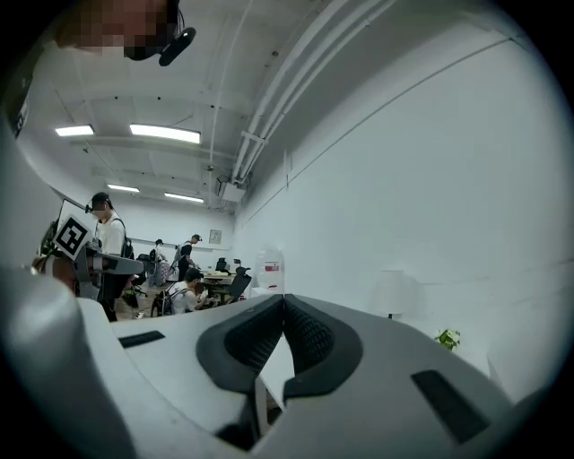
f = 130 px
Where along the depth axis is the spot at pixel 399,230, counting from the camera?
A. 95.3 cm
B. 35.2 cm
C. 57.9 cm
C

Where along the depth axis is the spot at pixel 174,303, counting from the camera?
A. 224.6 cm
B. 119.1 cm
B

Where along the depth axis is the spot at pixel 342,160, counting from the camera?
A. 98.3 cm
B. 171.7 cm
A

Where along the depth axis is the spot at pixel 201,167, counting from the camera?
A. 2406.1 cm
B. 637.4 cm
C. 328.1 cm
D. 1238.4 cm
C

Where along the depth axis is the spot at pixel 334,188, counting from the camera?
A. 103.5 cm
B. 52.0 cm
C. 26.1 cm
A

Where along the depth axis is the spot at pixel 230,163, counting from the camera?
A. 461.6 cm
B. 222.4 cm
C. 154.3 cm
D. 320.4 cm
D

